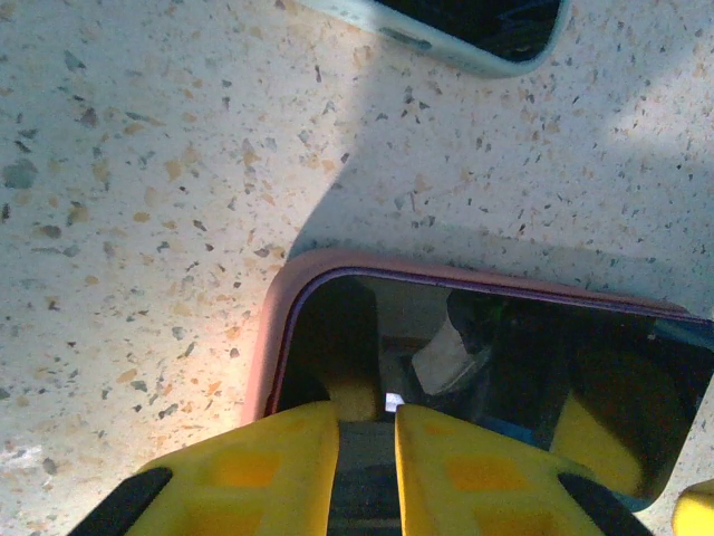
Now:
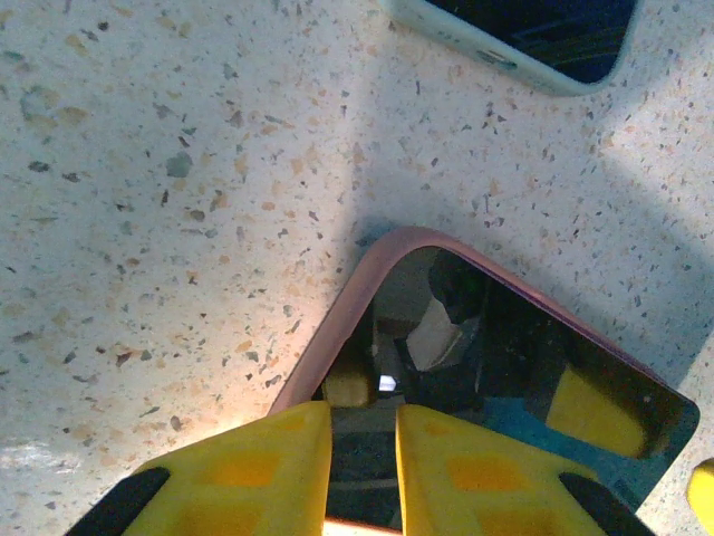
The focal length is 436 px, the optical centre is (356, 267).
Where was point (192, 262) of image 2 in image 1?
[50, 286]
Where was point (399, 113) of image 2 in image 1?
[297, 103]
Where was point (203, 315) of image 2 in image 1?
[72, 344]
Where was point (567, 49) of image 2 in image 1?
[490, 23]
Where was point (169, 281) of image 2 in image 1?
[22, 309]
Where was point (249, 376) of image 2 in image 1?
[137, 408]
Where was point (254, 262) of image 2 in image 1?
[130, 281]
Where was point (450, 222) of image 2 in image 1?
[369, 225]
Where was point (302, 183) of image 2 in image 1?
[182, 189]
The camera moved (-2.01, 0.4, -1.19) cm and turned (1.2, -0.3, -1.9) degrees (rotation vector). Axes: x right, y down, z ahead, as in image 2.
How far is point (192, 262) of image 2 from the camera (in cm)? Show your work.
Same point in image 1: (50, 286)
Lens distortion: small
With the camera's turn undone = (50, 286) rotated by (-1.2, 0.3, 1.9) degrees = (53, 285)
Disparity in x = 53 - 192 = -139 px
Pixels from centre = 53 - 356 = -303 px
Depth = (focal length × move right - pixels from centre × move ahead) / disparity = (436 × (-2.01) - (-303) × (-1.19)) / (-139) = (-876.36 - 360.57) / (-139) = -1236.93 / (-139) = 8.9 cm
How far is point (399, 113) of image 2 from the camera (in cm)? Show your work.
Same point in image 1: (297, 103)
Lens distortion: small
With the camera's turn undone = (297, 103) rotated by (-1.2, 0.3, 1.9) degrees = (305, 112)
Disparity in x = 305 - 399 = -94 px
Pixels from centre = 305 - 356 = -51 px
Depth = (focal length × move right - pixels from centre × move ahead) / disparity = (436 × (-2.01) - (-51) × (-1.19)) / (-94) = (-876.36 - 60.69) / (-94) = -937.05 / (-94) = 10.0 cm
